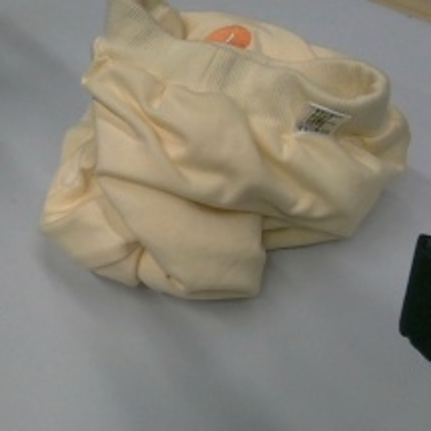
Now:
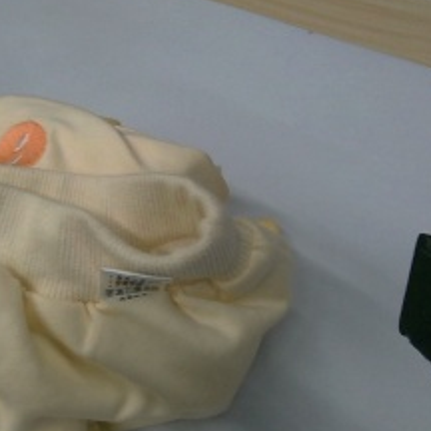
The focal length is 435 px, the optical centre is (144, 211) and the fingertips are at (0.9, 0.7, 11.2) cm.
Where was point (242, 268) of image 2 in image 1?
[384, 130]
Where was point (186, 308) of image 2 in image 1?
[346, 148]
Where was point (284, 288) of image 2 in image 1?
[403, 155]
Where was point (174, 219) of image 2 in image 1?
[349, 86]
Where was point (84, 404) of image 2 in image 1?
[278, 192]
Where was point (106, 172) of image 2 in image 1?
[293, 60]
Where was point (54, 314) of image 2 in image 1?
[265, 134]
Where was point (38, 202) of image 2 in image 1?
[260, 65]
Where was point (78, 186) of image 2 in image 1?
[279, 64]
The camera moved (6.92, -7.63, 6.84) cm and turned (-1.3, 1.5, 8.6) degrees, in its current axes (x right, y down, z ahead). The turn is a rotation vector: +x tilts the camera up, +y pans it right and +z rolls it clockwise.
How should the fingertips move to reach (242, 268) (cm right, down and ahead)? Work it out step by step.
Match in image 1: (384, 130)
Lens distortion: small
With the camera's turn undone = (384, 130) rotated by (1.3, -1.5, -8.6) degrees = (355, 87)
Disparity in y = 87 - 268 = -181 px
Pixels from centre = 87 - 211 = -124 px
Depth = (focal length × move down - pixels from centre × move ahead) / disparity = (435 × (-7.63) - (-124) × 6.84) / (-181) = (-3319.05 - (-848.16)) / (-181) = -2470.89 / (-181) = 13.7 cm
Right of the camera = (x - centre x) × depth / focal length = (242 - 144) × 13.7 / 435 = 3.1 cm
Down from the camera = (y - centre y) × depth / focal length = (268 - 211) × 13.7 / 435 = 1.8 cm
From the fingertips = (right, down, depth) - fingertips = (3.1, 1.8, 13.7) - (0.9, 0.7, 11.2) = (2.2, 1.1, 2.5) cm
Between the fingers? no
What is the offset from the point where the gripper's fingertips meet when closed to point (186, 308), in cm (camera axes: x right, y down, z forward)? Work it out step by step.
Match in image 1: (346, 148)
Lens distortion: small
With the camera's turn undone = (346, 148) rotated by (1.3, -1.5, -8.6) degrees = (321, 110)
Disparity in y = 110 - 308 = -198 px
Pixels from centre = 110 - 211 = -101 px
Depth = (focal length × move down - pixels from centre × move ahead) / disparity = (435 × (-7.63) - (-101) × 6.84) / (-198) = (-3319.05 - (-690.84)) / (-198) = -2628.21 / (-198) = 13.3 cm
Right of the camera = (x - centre x) × depth / focal length = (186 - 144) × 13.3 / 435 = 1.3 cm
Down from the camera = (y - centre y) × depth / focal length = (308 - 211) × 13.3 / 435 = 3.0 cm
From the fingertips = (right, down, depth) - fingertips = (1.3, 3.0, 13.3) - (0.9, 0.7, 11.2) = (0.4, 2.3, 2.1) cm
Between the fingers? no
